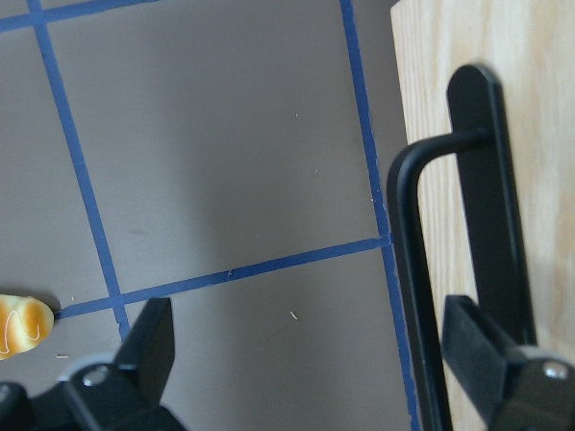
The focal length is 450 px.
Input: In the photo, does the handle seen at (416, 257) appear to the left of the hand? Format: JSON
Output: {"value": false}
